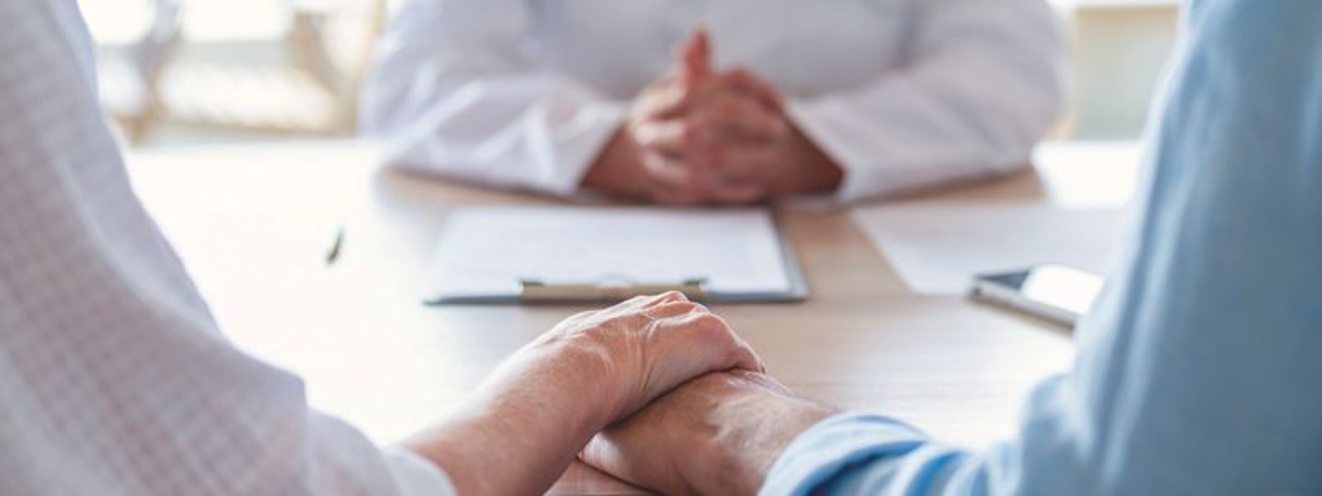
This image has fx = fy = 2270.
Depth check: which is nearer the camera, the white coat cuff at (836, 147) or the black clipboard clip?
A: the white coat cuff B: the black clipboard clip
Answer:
B
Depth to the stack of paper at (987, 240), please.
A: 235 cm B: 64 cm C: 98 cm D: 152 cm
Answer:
D
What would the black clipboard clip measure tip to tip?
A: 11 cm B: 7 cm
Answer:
A
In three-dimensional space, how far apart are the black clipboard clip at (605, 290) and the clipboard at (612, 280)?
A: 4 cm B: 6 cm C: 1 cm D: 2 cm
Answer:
A
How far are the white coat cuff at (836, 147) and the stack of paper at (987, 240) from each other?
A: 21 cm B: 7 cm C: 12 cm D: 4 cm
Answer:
A
